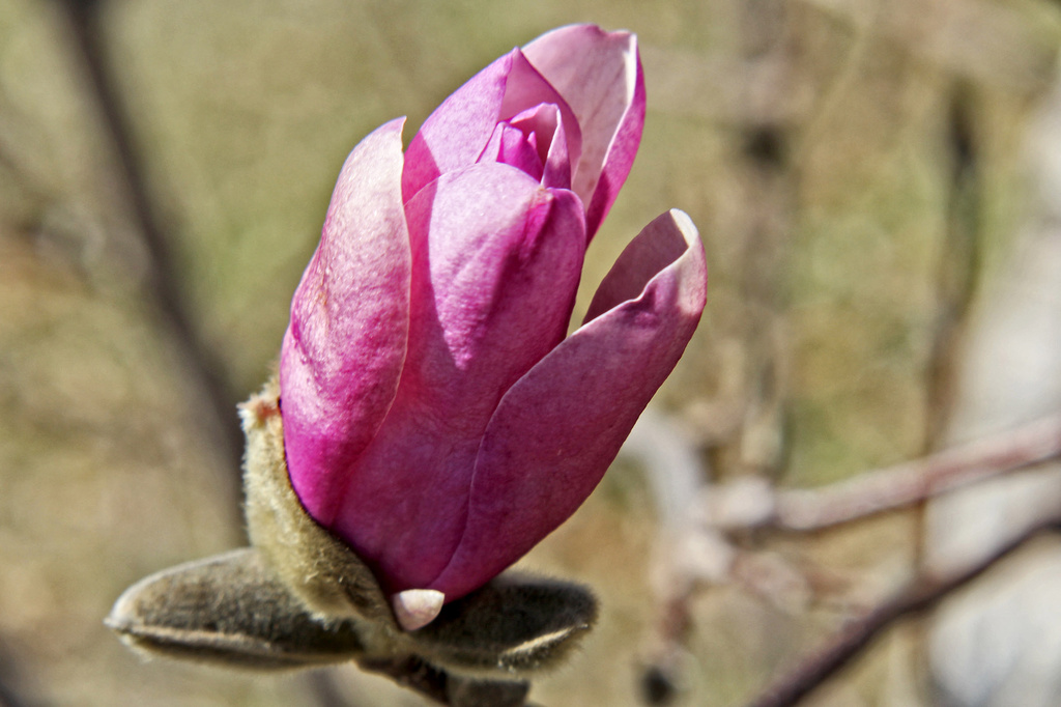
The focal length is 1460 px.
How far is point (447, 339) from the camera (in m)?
0.179
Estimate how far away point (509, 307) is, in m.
0.176
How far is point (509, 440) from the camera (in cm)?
18.1
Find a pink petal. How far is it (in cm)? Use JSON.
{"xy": [459, 357], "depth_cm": 17.9}
